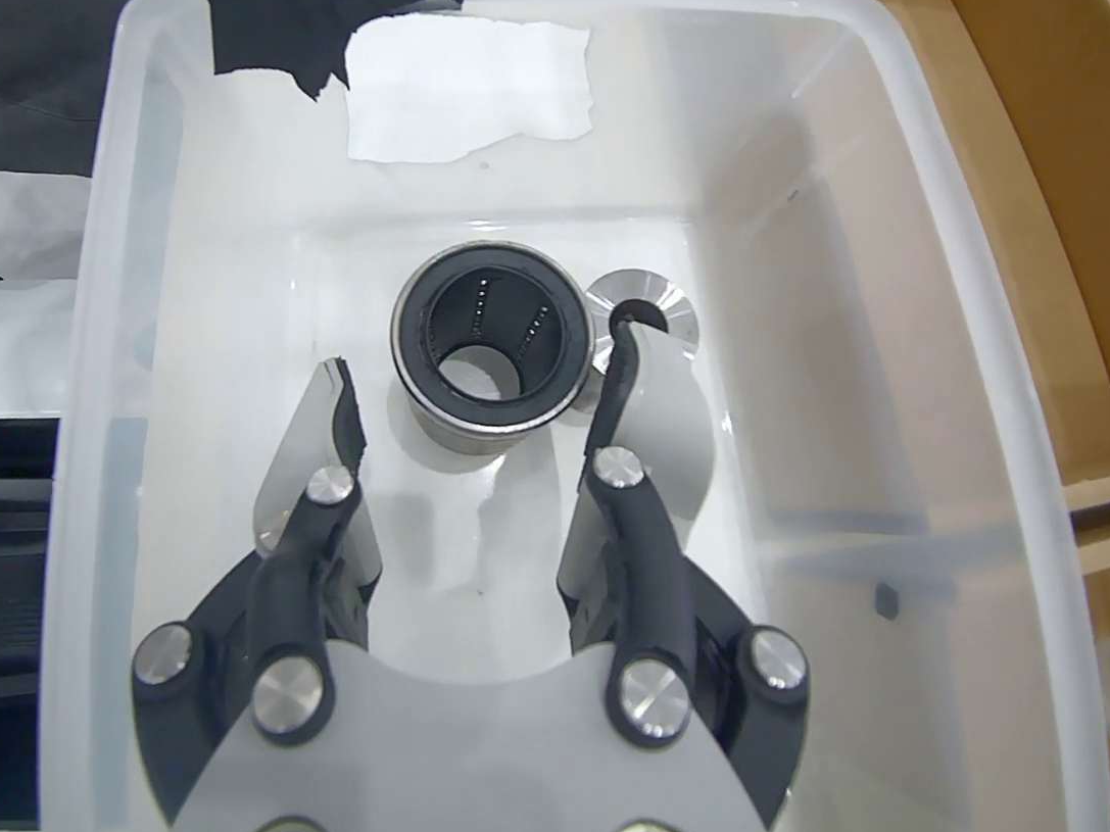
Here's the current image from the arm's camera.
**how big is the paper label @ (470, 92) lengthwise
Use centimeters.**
7.0 cm

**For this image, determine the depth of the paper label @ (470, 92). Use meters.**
0.143 m

